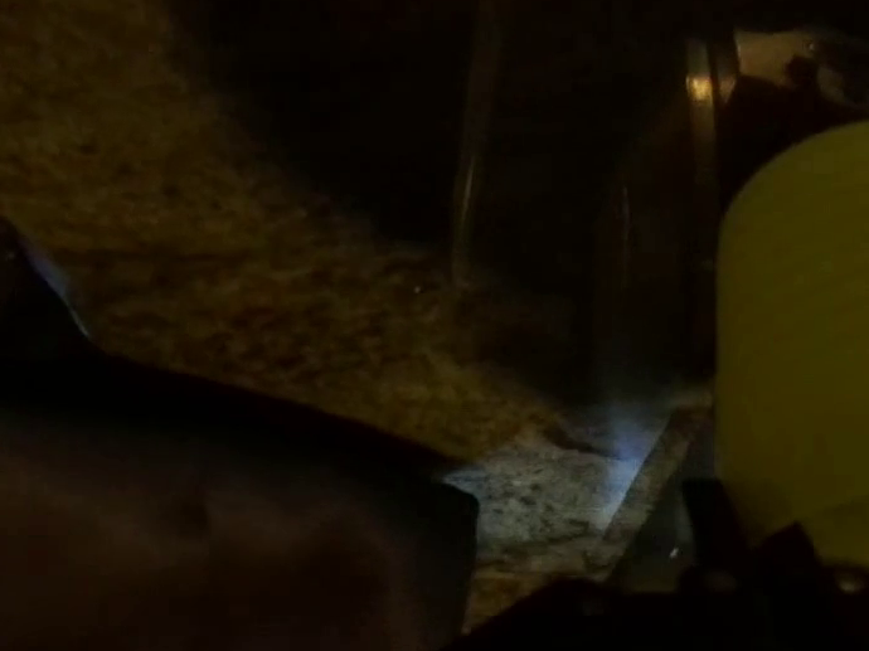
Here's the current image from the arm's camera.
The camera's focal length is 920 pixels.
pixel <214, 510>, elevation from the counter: 1.9 inches
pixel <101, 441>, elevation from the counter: 1.9 inches
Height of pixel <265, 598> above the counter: 2.6 inches
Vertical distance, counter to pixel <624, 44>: 0.0 inches
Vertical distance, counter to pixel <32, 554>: 2.6 inches
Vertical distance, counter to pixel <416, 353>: 0.0 inches
